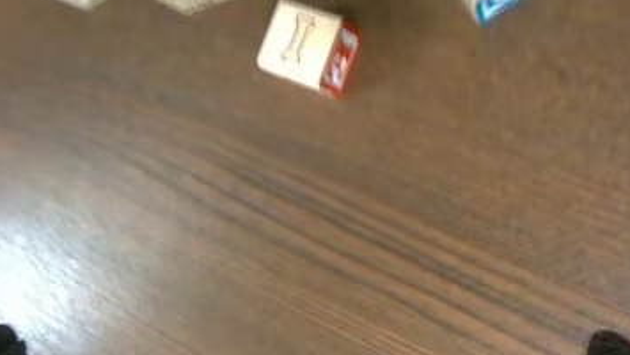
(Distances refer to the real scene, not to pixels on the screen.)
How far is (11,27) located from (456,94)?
0.267 m

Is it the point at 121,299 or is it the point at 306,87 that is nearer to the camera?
the point at 306,87

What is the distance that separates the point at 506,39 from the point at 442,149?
0.175 ft

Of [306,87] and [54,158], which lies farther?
[54,158]

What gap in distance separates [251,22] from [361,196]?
10.3 centimetres

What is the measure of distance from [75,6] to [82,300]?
16.6cm

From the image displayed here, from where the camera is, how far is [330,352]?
0.872 feet

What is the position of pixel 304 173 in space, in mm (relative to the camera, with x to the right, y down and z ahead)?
(-5, -2, 272)

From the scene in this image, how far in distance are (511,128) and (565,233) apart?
4.7 centimetres

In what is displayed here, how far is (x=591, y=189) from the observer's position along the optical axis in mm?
230

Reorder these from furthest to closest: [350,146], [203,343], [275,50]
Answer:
[203,343], [350,146], [275,50]

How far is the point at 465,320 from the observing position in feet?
0.806

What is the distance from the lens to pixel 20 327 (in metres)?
0.330

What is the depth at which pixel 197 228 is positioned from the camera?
29.1 cm

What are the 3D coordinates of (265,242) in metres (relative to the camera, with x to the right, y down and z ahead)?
(-0.024, 0.031, 0.278)

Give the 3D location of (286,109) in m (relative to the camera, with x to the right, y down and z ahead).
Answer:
(-0.014, -0.033, 0.276)

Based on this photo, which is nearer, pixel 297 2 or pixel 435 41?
pixel 435 41

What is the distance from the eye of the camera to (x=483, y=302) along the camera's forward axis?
243mm

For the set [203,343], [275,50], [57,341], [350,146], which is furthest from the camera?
[57,341]

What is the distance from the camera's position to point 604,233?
0.228 m

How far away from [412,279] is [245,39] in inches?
5.51

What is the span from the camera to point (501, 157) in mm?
242

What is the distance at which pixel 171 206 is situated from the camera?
0.973 ft
